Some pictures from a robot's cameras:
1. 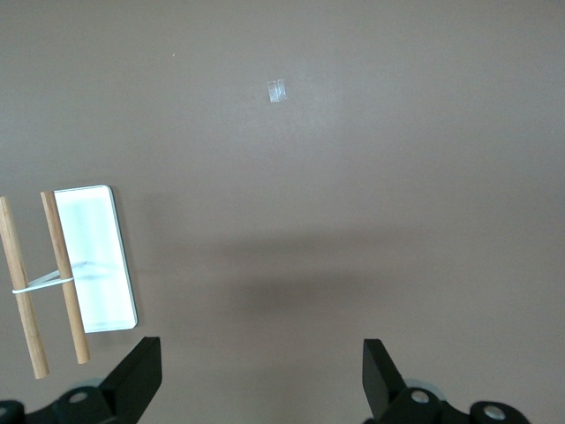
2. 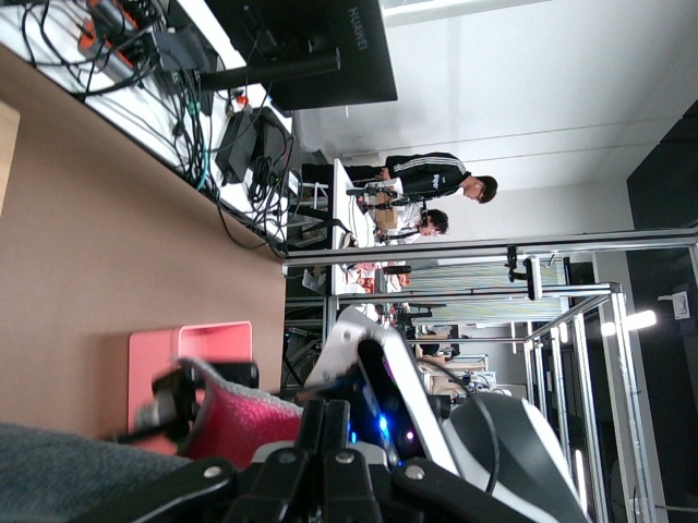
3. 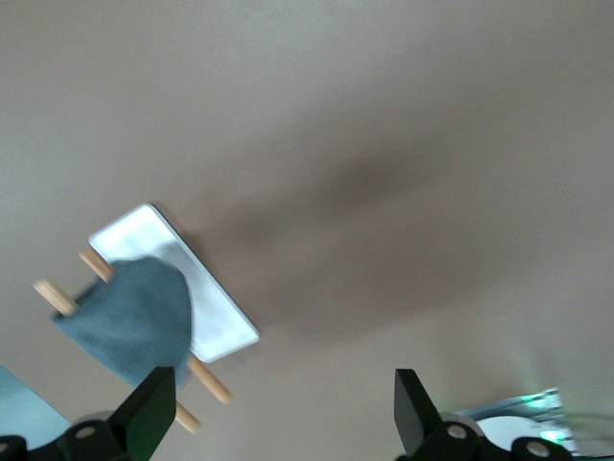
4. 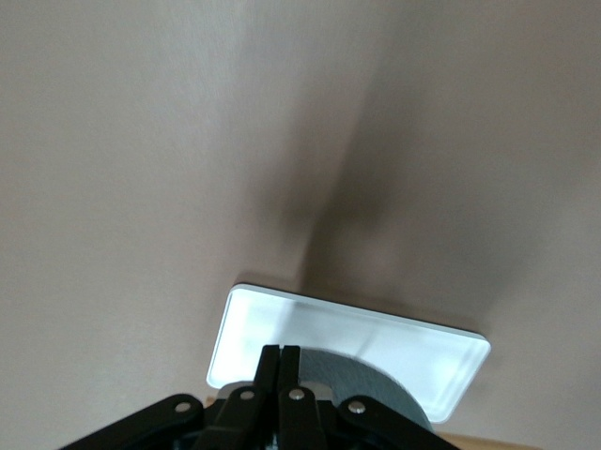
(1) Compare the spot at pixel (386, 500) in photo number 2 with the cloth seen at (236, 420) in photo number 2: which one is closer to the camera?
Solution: spot at pixel (386, 500) in photo number 2
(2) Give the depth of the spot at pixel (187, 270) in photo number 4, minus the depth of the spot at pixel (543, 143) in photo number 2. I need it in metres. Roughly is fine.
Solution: -3.16
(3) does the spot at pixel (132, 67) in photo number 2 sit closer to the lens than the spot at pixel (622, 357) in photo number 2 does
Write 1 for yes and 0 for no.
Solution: 1
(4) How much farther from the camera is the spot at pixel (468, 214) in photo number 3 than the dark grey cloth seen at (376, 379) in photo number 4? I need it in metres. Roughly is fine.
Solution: 0.27
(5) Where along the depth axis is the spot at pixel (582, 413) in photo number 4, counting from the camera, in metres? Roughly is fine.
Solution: 0.39
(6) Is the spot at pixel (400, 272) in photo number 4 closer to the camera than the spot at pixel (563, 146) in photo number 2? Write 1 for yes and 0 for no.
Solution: 1
